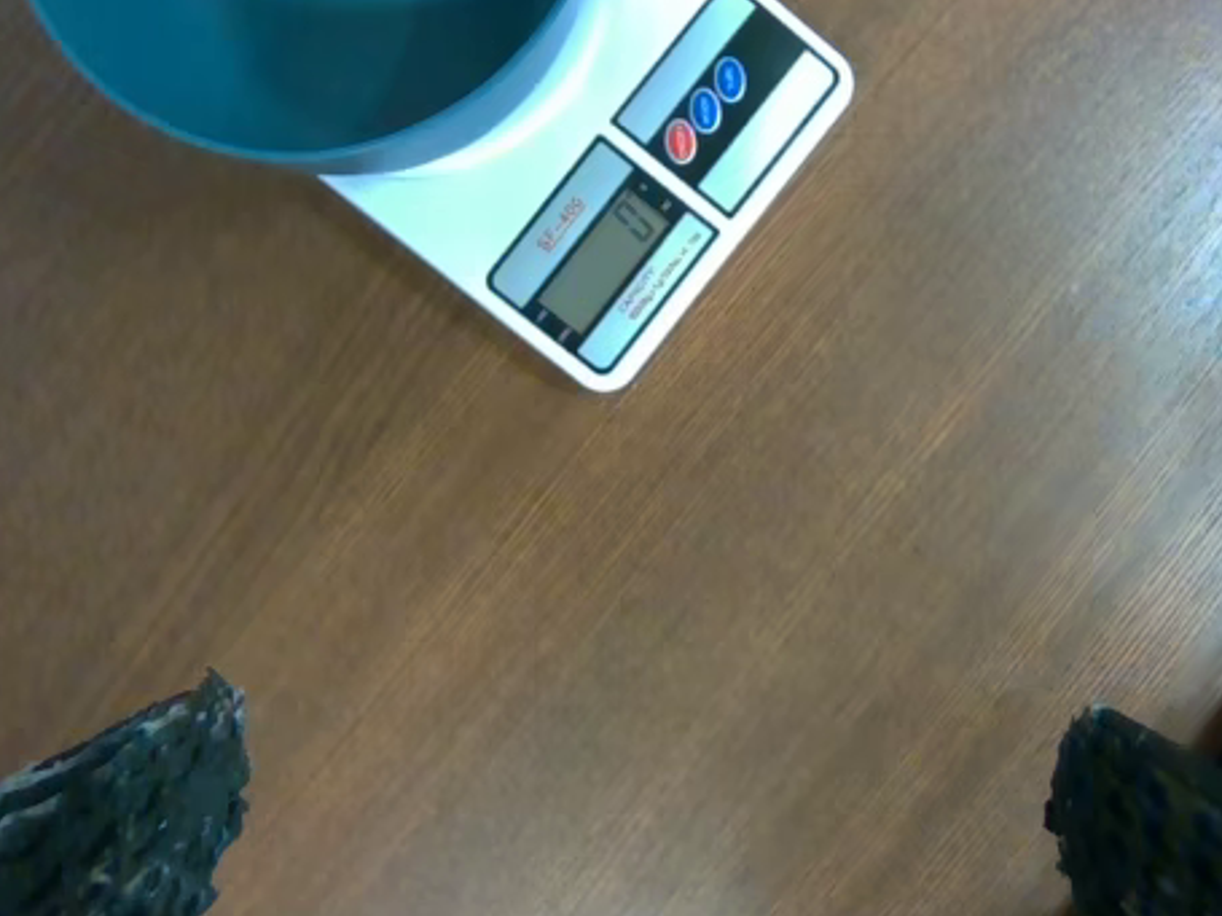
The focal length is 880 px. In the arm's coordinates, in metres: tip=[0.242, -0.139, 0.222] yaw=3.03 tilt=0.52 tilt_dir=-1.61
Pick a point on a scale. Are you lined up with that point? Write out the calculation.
Scale: pixel (584, 218)
Going straight down, the gripper lands at: (687, 567)
Gap right in the image ≈ -0.038 m
Gap up in the image ≈ 0.126 m
Image right, in the arm's axes = (cos(yaw), sin(yaw)) = (cos(3.03), sin(3.03)) = (-0.994, 0.111)
Image up, in the arm's axes = (-sin(yaw), cos(yaw)) = (-0.111, -0.994)
Move = gap right × image right + gap up × image up = -0.038 × (-0.994, 0.111) + 0.126 × (-0.111, -0.994) = (0.024, -0.129) m
New position = tip + move = (0.242, -0.139) + (0.024, -0.129) = (0.266, -0.268) m
Length of the move = √(0.024² + (-0.129)²) = 0.131 m
Lined up (within 0.02 m)? 0.131 ≥ 0.02, so no
